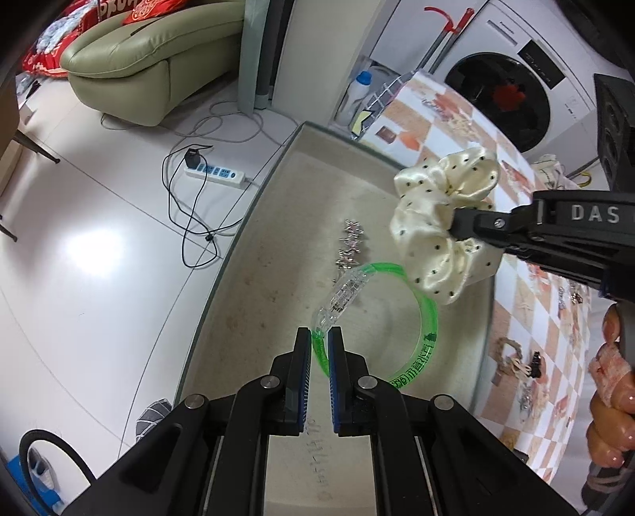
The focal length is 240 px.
### The spot at pixel (424, 268) or the spot at pixel (355, 463), which one's closer?
the spot at pixel (424, 268)

### quick q: the shallow box seen at (278, 222) farther from cam than the satin scrunchie seen at (441, 222)?
yep

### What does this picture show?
A black gripper is over a shallow tray in a home, with a polka-dot scrunchie held at the right and a checkered surface beside the tray.

### Does the spot at pixel (129, 228) fall at a range of less than 100 centimetres from the camera?
yep

### Could you estimate how far the spot at pixel (368, 416) is from the camera? Write numbers in words.
seven centimetres

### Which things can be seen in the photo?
There is a tray, a green ring, a polka-dot scrunchie, a silver twisted item, a power strip, cables, a green padded seat, a washing machine and a black gripper.

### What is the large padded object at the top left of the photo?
A green armchair or sofa

